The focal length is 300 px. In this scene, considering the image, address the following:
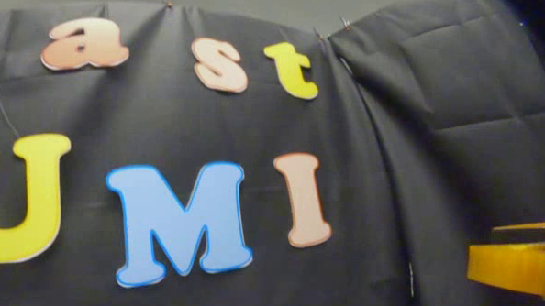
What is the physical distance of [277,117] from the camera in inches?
38.65

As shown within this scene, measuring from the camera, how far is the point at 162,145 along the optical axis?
706 mm

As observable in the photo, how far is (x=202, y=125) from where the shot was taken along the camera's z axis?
79.8cm

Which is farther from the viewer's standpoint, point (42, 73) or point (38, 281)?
point (42, 73)

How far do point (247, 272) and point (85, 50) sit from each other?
2.814 ft

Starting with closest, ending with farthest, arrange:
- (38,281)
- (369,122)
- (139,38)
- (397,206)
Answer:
(38,281)
(139,38)
(397,206)
(369,122)

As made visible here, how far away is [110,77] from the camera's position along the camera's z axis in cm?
71.0

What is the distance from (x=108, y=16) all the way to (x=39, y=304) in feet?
3.384

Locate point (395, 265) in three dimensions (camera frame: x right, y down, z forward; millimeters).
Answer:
(485, 403, 936)

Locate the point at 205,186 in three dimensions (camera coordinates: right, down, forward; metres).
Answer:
(-0.169, 0.095, 0.717)

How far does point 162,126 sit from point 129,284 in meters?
0.460

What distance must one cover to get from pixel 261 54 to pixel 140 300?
103.6cm

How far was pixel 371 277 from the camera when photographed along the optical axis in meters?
0.895

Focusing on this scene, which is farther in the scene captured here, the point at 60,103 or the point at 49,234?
the point at 60,103

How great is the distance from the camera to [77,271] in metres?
0.466

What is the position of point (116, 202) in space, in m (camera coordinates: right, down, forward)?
(-0.347, 0.120, 0.580)

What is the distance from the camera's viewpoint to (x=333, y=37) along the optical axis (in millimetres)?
1443

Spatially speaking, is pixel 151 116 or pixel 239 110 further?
pixel 239 110

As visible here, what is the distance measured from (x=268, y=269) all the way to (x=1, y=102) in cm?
88.3

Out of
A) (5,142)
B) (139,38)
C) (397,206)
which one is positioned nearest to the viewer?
(5,142)

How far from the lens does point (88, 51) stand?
0.709 metres

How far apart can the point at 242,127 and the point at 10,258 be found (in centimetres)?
73.2

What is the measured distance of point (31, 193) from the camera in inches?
18.21
